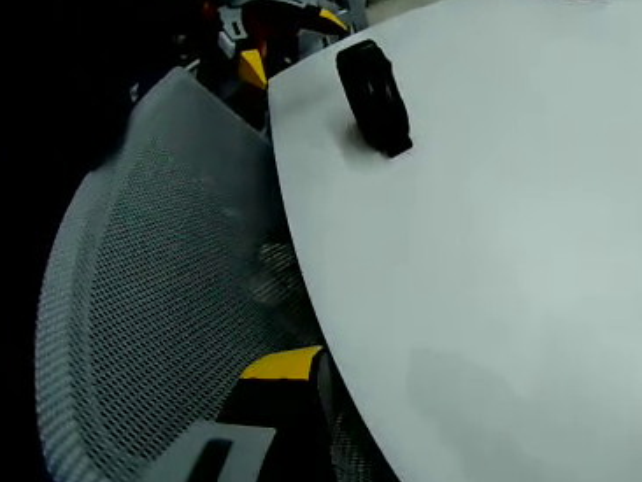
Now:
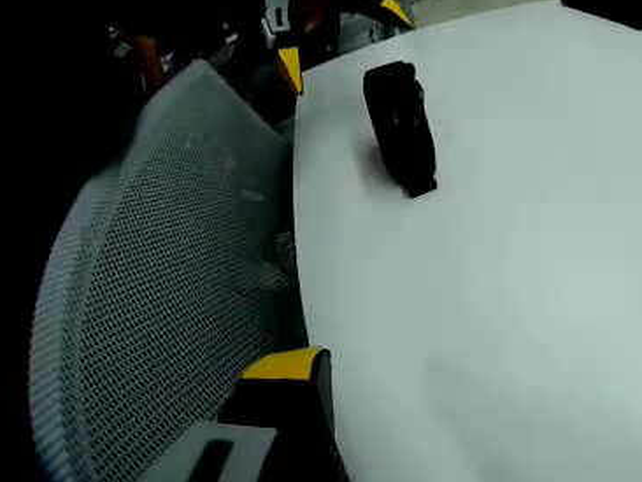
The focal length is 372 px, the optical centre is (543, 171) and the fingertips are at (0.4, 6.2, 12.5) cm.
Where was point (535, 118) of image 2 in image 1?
[495, 80]
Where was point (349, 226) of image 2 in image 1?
[335, 192]
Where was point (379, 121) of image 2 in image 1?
[354, 93]
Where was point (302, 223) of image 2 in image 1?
[290, 199]
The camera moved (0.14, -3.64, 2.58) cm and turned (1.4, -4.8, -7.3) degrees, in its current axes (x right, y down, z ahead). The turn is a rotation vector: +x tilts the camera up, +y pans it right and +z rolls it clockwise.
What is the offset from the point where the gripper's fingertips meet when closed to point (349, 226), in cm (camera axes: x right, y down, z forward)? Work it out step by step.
Same point in image 1: (335, 192)
Lens distortion: too large to triangulate
Depth by eye ≈ 25.2 cm
Right of the camera ≈ -14.6 cm
Down from the camera ≈ 4.2 cm
From the fingertips = (right, down, depth) - fingertips = (-14.6, 4.2, 25.2) - (0.4, 6.2, 12.5) = (-15.0, -2.0, 12.7) cm
Between the fingers? no
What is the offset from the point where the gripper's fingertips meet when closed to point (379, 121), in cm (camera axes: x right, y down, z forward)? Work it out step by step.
Same point in image 1: (354, 93)
Lens distortion: too large to triangulate
Depth by eye ≈ 29.4 cm
Right of the camera ≈ -13.9 cm
Down from the camera ≈ -4.2 cm
From the fingertips = (right, down, depth) - fingertips = (-13.9, -4.2, 29.4) - (0.4, 6.2, 12.5) = (-14.3, -10.4, 16.9) cm
Between the fingers? no
